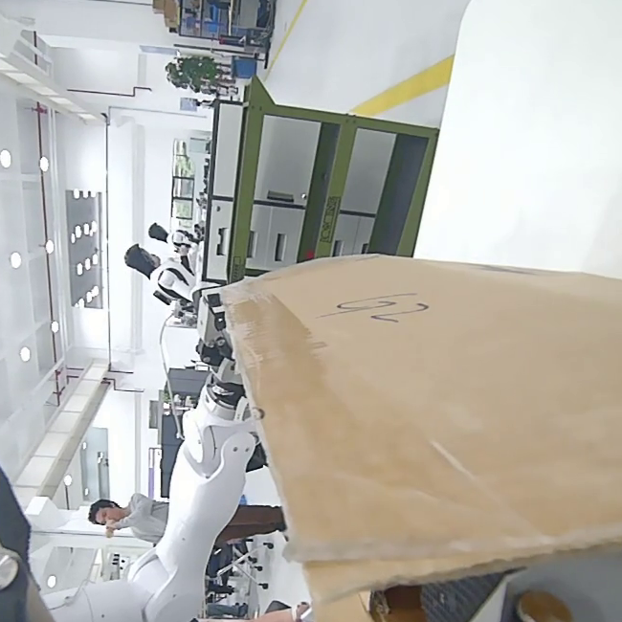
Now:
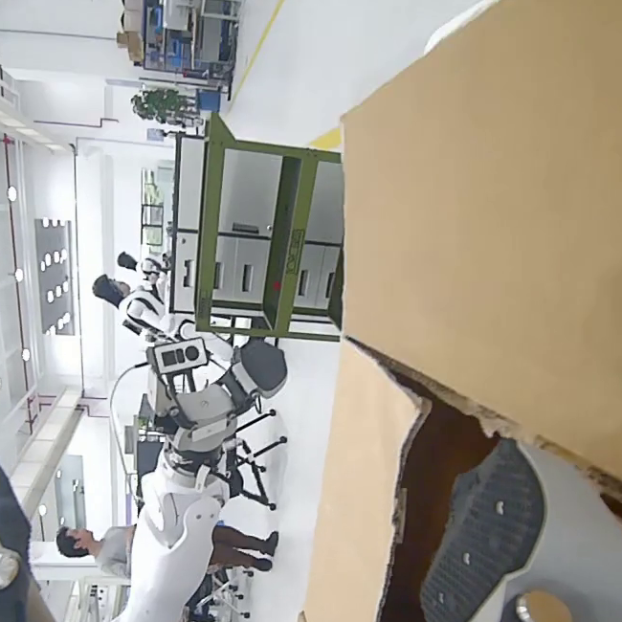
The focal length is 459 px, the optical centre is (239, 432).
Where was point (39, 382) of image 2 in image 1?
[67, 354]
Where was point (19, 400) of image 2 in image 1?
[47, 371]
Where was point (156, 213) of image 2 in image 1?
[187, 186]
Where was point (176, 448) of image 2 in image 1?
[219, 380]
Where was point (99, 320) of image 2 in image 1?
[127, 293]
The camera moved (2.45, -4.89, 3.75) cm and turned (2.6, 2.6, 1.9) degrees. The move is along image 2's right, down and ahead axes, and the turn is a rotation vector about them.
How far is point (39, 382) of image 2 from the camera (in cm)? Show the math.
Match in image 1: (67, 354)
Lens distortion: small
With the camera's turn undone = (67, 354) rotated by (-2.6, -2.6, -1.9) degrees = (42, 380)
Disparity in x = 42 - 39 = 3 px, too small to triangulate
Estimated depth ~ 687.6 cm
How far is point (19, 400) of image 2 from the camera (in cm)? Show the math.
Match in image 1: (47, 371)
Lens distortion: small
With the camera's turn undone = (47, 371) rotated by (-2.6, -2.6, -1.9) degrees = (21, 398)
Disparity in x = 21 - 19 = 2 px, too small to triangulate
Estimated depth ~ 680.2 cm
